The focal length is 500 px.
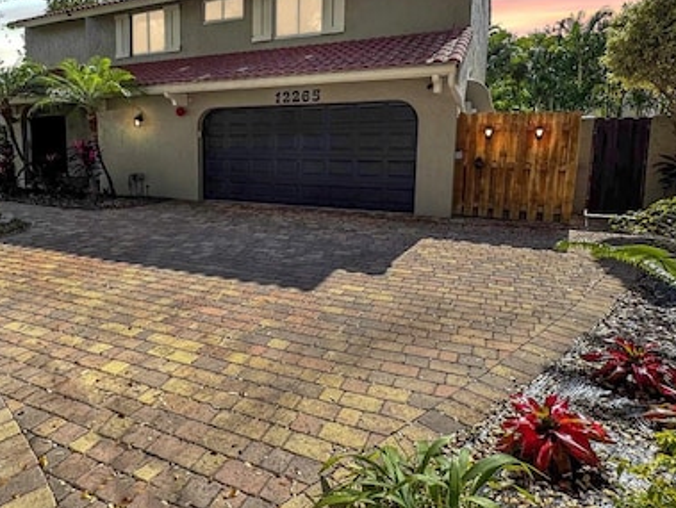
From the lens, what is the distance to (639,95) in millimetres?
32164

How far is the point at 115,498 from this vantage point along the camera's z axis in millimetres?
2491

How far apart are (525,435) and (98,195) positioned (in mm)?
12814

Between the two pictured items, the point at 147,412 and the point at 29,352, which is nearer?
the point at 147,412

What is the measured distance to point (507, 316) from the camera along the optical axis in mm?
5373

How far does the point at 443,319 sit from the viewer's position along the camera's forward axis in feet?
17.0

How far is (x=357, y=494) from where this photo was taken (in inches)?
89.5

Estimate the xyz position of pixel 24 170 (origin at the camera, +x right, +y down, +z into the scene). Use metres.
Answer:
(-9.89, -2.62, 14.33)

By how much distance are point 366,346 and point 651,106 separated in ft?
127

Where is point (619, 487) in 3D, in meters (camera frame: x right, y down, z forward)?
(1.27, 1.07, 2.70)

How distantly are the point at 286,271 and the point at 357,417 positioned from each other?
137 inches

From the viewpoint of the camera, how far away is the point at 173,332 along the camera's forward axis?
448cm

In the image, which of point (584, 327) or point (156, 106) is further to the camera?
point (156, 106)

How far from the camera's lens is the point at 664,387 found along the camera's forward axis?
3675 mm

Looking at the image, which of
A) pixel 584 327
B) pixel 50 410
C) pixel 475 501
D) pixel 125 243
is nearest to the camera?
pixel 475 501

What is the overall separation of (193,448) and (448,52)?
8.60 metres

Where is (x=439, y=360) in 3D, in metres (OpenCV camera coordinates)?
(0.76, 0.82, 4.25)

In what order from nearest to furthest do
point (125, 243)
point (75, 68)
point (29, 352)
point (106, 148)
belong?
1. point (29, 352)
2. point (125, 243)
3. point (75, 68)
4. point (106, 148)

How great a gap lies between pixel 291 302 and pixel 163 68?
10230 millimetres

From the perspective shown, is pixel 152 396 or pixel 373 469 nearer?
pixel 373 469

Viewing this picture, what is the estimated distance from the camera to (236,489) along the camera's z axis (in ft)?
8.61

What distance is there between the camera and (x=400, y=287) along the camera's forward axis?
242 inches

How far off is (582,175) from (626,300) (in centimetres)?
670
